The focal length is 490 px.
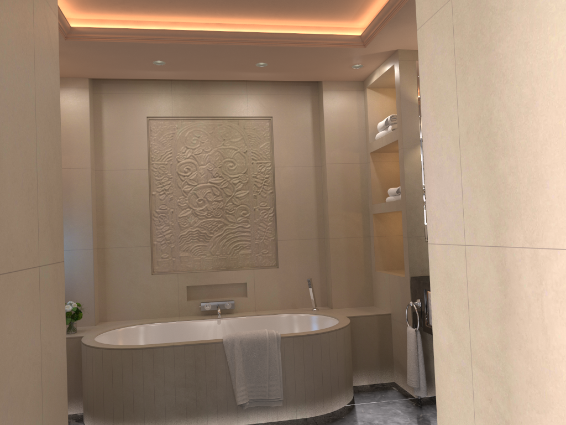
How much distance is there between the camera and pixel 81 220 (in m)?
3.85

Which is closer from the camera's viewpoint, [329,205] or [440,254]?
[440,254]

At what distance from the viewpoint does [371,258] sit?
13.9 feet

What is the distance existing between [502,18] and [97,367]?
2968 millimetres

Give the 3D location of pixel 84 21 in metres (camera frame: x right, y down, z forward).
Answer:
(-1.29, -1.24, 3.19)

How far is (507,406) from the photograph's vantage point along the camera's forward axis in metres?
1.09

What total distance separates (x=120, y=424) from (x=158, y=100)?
8.25ft

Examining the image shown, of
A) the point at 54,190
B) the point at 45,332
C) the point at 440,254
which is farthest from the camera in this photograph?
the point at 440,254

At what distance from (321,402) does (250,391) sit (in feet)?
1.64

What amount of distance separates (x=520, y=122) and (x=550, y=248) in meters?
0.27

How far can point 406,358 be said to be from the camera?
3.60 m

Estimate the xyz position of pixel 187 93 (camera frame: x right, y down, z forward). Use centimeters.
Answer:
(-82, -101, 419)

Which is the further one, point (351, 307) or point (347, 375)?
point (351, 307)

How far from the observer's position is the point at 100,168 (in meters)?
4.03

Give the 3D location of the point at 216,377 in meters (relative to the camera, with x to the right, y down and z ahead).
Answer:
(-0.42, 1.04, 3.09)

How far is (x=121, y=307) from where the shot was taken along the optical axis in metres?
4.02

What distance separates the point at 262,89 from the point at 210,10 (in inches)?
47.5

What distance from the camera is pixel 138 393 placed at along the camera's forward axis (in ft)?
9.88

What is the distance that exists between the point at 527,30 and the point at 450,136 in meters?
0.35

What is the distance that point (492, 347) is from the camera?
113 cm

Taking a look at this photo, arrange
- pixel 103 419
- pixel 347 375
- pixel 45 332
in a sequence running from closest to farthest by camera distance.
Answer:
pixel 45 332 → pixel 103 419 → pixel 347 375

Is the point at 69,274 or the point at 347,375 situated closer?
the point at 347,375

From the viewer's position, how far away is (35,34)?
3.57 ft
